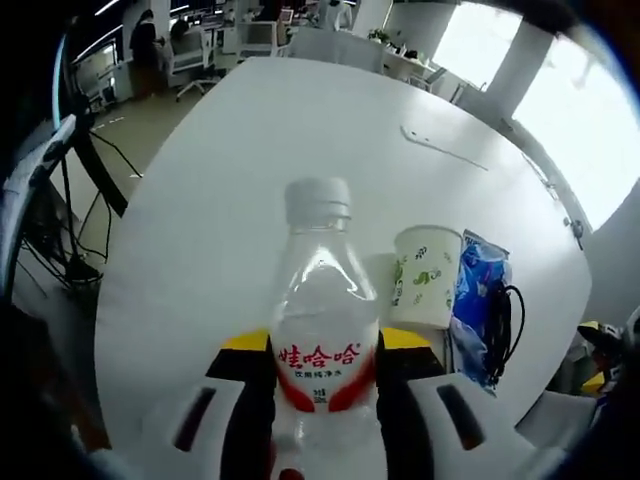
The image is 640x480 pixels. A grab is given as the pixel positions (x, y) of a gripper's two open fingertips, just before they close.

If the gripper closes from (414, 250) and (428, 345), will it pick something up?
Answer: No

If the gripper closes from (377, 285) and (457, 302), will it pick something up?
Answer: Yes

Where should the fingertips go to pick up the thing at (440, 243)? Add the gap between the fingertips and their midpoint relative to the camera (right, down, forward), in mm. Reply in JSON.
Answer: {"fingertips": [[381, 248], [459, 290]], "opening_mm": 88, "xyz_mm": [85, 28, 166]}

